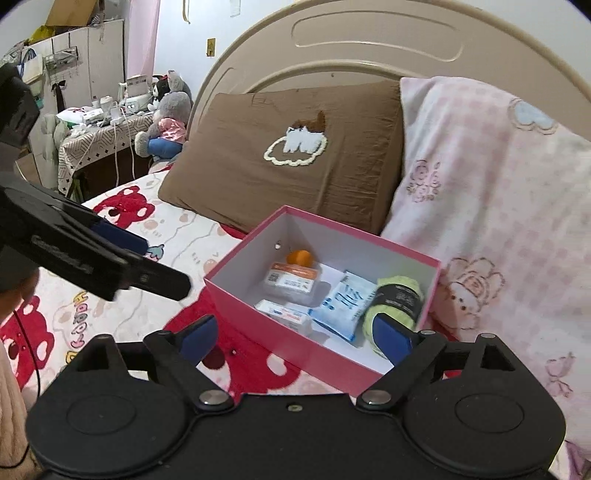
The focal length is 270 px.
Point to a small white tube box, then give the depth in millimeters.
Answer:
[286,314], 396 millimeters

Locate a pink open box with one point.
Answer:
[258,310]

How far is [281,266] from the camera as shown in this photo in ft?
1.58

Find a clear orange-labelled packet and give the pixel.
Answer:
(291,278)

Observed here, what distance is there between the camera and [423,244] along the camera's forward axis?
39.3cm

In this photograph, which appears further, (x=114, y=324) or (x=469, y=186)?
(x=114, y=324)

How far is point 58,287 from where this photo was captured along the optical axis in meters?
0.47

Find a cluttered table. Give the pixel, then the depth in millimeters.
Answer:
[99,125], 1037 millimeters

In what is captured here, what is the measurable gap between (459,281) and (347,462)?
0.40 metres

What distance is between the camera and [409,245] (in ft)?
1.34

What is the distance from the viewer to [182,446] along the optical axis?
41 mm

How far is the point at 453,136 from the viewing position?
1.019 feet

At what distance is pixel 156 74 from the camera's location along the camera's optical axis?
135.2 cm

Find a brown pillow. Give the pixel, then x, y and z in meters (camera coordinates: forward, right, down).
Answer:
(295, 155), at (0.506, 0.002, -0.193)

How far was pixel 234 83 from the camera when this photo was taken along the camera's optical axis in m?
0.74

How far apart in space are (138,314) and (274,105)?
54.2 centimetres

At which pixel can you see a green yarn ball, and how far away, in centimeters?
(397, 295), 36.9 centimeters

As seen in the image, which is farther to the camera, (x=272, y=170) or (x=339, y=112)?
(x=272, y=170)

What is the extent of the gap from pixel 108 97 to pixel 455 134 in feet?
5.83

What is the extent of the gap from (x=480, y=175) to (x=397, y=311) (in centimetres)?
22.4

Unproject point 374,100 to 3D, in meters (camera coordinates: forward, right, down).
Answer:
(0.411, 0.140, -0.271)

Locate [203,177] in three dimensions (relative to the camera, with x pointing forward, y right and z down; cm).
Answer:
(64.4, -22.6, -19.6)

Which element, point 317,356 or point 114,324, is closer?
point 317,356
